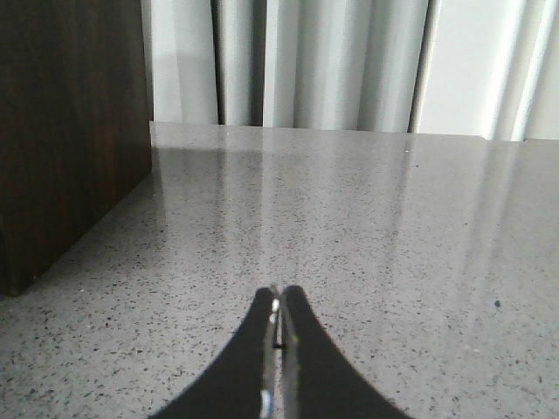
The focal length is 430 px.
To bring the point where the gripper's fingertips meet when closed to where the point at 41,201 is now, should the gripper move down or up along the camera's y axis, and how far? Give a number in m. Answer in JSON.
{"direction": "up", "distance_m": 0.031}

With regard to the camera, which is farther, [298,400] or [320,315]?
[320,315]

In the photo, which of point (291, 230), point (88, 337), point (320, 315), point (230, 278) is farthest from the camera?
point (291, 230)

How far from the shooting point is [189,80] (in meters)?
0.709

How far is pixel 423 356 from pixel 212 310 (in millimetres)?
127

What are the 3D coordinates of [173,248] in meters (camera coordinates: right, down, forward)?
(-0.087, 0.038, 0.339)

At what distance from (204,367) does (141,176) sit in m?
0.289

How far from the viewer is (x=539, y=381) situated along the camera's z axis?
0.226 metres

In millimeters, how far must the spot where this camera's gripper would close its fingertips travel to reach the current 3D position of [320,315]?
159

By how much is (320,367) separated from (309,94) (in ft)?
2.306

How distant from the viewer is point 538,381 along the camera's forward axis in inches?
8.90

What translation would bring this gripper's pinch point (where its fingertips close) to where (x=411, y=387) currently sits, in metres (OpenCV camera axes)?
(0.065, 0.063, 0.101)

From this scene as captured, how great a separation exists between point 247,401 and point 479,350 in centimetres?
22.2

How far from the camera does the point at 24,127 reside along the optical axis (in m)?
0.261

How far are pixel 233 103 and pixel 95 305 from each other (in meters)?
0.520

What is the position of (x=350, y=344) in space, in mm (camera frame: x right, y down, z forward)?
(39, 82, 245)

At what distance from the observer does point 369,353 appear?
0.239 m

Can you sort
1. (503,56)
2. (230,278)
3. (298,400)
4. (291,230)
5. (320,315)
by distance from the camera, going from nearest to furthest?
1. (298,400)
2. (320,315)
3. (230,278)
4. (291,230)
5. (503,56)

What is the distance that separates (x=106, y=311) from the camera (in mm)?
263

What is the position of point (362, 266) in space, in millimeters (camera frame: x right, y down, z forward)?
(60, 50, 325)

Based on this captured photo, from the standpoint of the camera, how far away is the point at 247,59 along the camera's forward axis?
70.6cm

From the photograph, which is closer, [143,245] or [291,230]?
[143,245]

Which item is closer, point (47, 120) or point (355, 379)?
point (355, 379)

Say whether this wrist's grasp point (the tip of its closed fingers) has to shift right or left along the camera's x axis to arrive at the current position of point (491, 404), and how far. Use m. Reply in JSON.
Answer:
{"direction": "right", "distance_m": 0.101}

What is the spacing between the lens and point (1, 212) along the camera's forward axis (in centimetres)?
24.7

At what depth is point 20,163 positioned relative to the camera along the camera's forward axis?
260 mm
